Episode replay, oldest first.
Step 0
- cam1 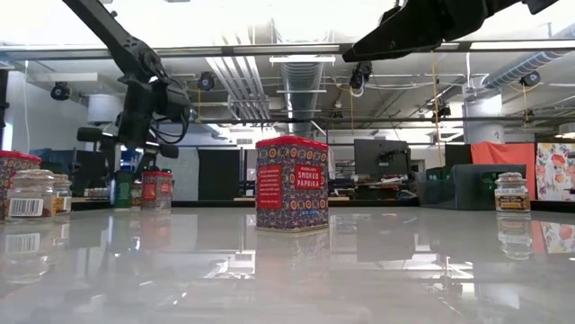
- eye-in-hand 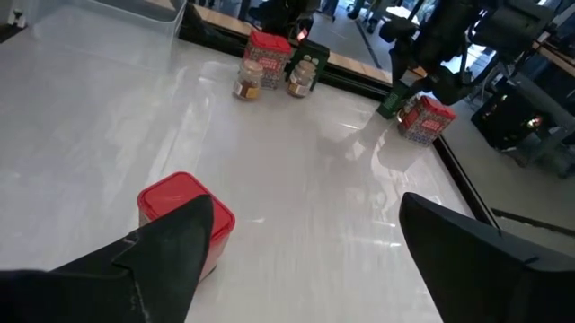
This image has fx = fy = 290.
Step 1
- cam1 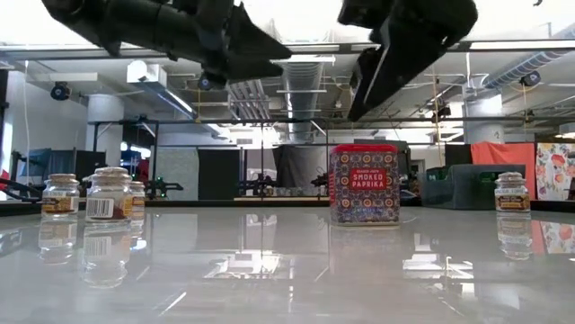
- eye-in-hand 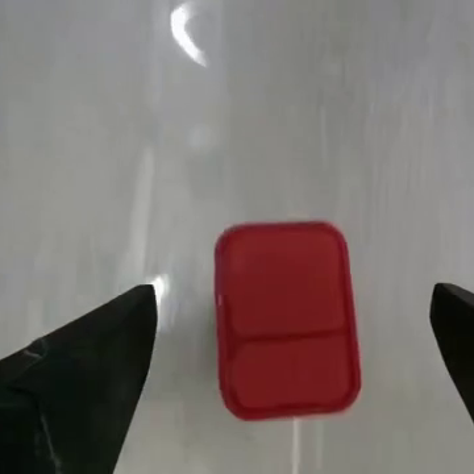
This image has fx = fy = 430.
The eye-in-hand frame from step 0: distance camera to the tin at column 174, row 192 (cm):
22.0
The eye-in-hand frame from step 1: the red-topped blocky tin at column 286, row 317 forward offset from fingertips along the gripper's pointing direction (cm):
2.7
